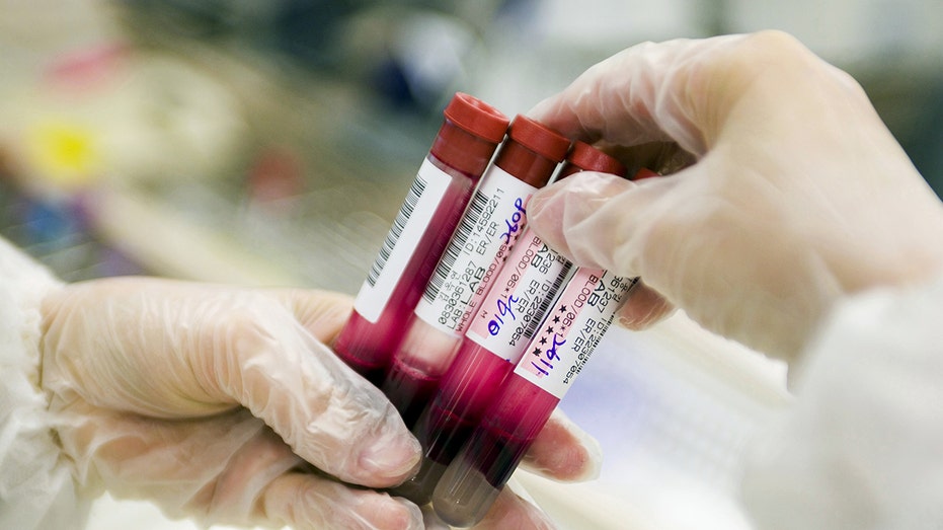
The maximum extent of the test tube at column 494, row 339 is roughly 9 centimeters.
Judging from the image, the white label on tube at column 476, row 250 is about 4 centimeters long.
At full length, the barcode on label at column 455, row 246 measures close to 3 centimeters.
